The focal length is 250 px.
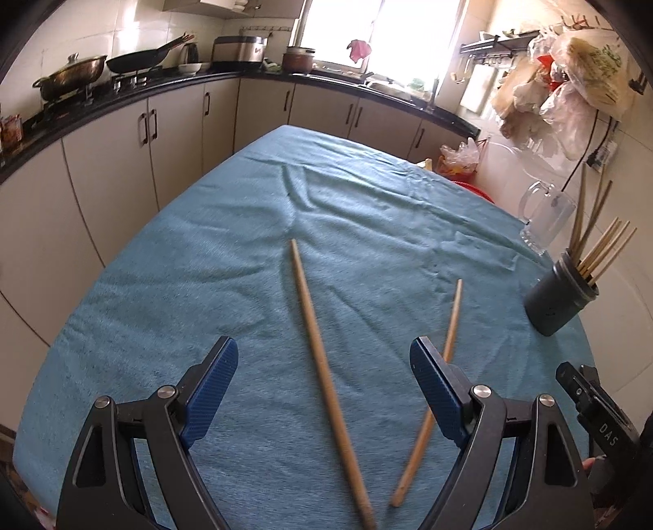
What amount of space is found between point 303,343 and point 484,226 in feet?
1.299

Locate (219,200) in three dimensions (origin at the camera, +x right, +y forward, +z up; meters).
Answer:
(-0.116, 0.254, 0.079)

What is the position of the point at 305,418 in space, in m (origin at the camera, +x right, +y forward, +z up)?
(-0.012, 0.134, -0.089)

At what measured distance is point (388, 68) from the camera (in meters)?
1.358

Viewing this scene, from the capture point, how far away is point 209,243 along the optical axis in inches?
8.23

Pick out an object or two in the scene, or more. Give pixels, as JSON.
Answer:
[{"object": "glass mug", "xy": [543, 215]}, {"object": "dark utensil holder", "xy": [560, 297]}]

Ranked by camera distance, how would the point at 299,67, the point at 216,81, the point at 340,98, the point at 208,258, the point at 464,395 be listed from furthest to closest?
the point at 299,67, the point at 340,98, the point at 216,81, the point at 208,258, the point at 464,395

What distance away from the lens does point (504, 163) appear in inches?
32.29

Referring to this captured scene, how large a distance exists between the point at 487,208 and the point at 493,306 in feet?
1.082

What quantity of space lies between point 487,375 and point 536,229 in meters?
0.430

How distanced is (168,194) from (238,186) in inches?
38.96

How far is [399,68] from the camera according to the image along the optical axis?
1337 mm

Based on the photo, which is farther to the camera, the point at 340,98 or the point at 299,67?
the point at 299,67

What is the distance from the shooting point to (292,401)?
139mm

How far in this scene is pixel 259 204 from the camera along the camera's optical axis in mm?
265

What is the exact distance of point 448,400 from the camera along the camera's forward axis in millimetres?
71

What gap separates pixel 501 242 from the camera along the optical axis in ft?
1.189
